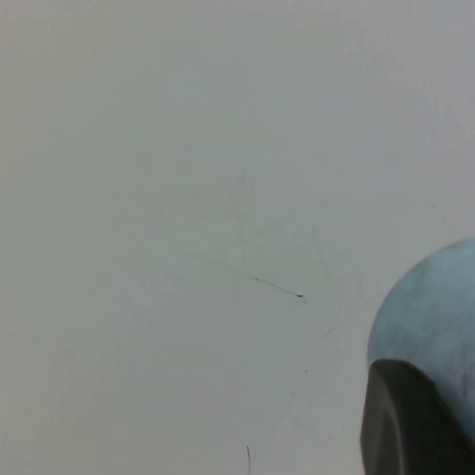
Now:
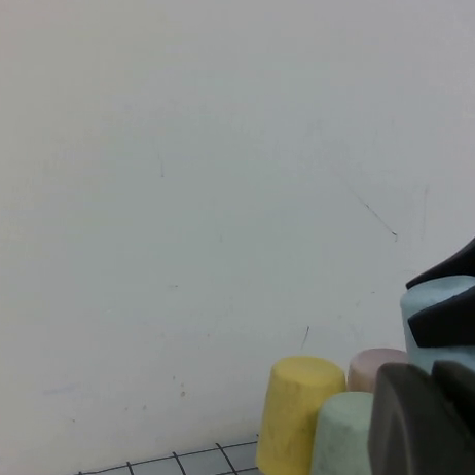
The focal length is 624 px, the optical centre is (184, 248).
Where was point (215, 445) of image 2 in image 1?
out of view
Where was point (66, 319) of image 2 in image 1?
out of view
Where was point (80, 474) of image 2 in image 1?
out of view
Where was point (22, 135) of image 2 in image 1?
out of view
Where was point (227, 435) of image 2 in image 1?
out of view
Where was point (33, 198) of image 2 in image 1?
out of view
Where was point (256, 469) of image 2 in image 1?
out of view
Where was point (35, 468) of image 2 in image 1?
out of view
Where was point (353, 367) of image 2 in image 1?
out of view
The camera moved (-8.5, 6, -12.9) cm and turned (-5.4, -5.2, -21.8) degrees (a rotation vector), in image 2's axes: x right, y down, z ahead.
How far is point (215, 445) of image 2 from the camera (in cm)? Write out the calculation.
In image 1: out of view, so can't triangulate
Estimated depth ≈ 67.4 cm
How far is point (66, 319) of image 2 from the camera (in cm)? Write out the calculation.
In image 1: out of view, so can't triangulate
Estimated depth ≈ 58.8 cm
